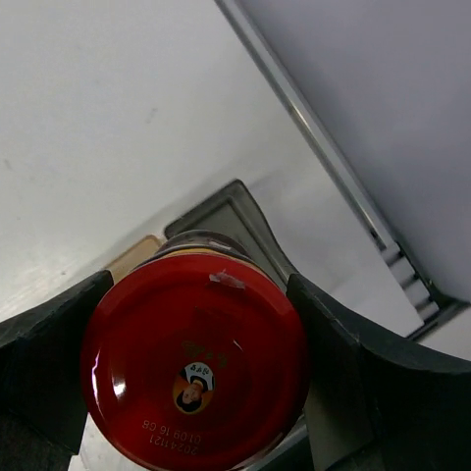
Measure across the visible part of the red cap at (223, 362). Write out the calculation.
Actual size ≈ 6.4 cm
Endpoints: (80, 362), (307, 362)
Size in pixels = 307 - 80 = 227 px
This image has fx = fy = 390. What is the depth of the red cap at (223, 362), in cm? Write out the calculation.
Distance from the camera = focal length × actual size / size in pixels = 390 × 6.4 / 227 = 11.0 cm
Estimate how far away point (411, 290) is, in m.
0.414
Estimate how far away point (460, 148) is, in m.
0.279
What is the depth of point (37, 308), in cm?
10.5
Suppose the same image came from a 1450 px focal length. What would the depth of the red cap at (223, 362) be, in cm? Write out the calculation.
Distance from the camera = focal length × actual size / size in pixels = 1450 × 6.4 / 227 = 40.9 cm
